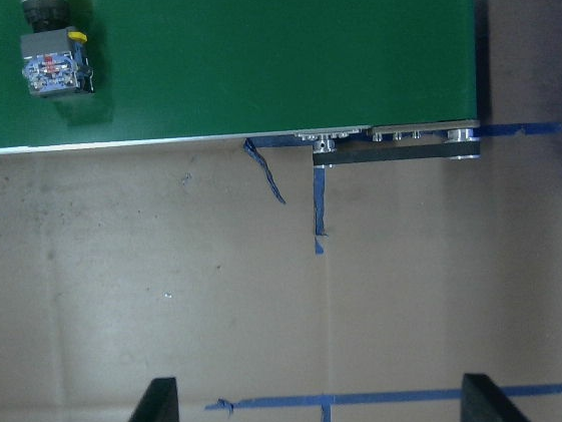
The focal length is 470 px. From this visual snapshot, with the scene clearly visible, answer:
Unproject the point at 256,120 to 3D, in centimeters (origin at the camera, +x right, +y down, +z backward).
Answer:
(-1.7, -6.5, -33.9)

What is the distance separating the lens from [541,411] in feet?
1.431

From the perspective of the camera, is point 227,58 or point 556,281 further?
point 556,281

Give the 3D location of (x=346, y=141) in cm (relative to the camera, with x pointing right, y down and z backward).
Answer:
(5.1, -5.4, -36.6)

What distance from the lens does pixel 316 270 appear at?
16.67 inches

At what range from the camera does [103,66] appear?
33.9 cm

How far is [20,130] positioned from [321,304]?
11.11 inches

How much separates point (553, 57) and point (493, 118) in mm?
72

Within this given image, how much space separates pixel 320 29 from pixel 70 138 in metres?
0.197

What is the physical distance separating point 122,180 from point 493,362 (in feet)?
1.243

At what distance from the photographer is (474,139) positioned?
1.113 ft

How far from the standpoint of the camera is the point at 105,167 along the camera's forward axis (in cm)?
41.5

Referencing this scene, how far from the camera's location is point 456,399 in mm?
435

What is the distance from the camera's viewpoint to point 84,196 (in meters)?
0.417

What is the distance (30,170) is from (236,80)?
21.4cm

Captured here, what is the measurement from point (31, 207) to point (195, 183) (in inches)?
5.88

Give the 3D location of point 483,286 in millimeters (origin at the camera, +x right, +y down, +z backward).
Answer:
(185, 69, -425)

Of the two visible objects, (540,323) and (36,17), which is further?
(540,323)

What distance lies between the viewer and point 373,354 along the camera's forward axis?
43.1 centimetres

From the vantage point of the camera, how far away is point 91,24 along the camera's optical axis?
33.7cm

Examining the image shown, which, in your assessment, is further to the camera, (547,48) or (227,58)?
(547,48)
